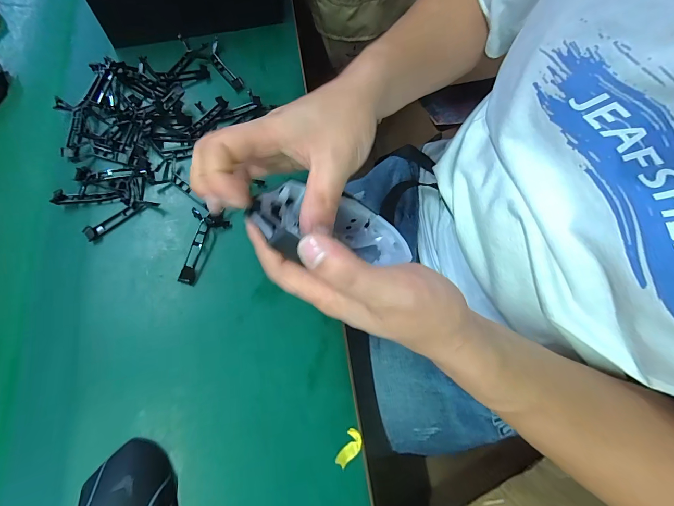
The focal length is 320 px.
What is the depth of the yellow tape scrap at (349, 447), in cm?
27.7
